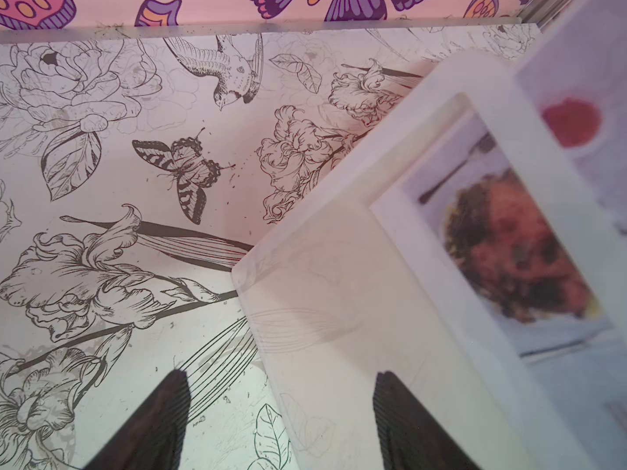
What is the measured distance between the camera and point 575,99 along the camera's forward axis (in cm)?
7.4

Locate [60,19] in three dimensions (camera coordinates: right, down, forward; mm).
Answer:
(-267, -214, 276)

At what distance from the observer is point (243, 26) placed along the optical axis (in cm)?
34.7

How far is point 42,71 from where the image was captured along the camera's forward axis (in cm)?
24.9

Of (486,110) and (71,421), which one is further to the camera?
(71,421)

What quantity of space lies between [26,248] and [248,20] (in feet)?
1.097

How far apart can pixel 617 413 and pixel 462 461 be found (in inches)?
1.88

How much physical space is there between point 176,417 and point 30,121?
300 mm

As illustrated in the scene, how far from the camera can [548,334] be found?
8.9 centimetres

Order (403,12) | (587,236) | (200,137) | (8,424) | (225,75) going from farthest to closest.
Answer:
1. (403,12)
2. (225,75)
3. (200,137)
4. (8,424)
5. (587,236)

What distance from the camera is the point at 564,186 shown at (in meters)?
0.079

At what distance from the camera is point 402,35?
41.0 cm

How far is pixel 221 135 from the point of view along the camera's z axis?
0.944ft

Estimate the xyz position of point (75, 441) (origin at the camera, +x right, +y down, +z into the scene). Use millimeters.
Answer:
(-163, 133, 192)

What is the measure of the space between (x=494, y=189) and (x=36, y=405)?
29.0cm

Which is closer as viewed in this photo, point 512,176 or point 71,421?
point 512,176

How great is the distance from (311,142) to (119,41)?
225 mm

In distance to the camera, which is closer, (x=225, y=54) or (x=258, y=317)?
(x=258, y=317)

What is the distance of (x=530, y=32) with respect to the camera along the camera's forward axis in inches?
19.54

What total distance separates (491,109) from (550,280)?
4.6 cm

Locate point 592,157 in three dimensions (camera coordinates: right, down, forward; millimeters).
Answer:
(64, -17, 75)

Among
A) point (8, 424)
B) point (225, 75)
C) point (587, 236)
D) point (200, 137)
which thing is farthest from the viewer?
point (225, 75)

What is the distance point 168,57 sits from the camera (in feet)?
0.964
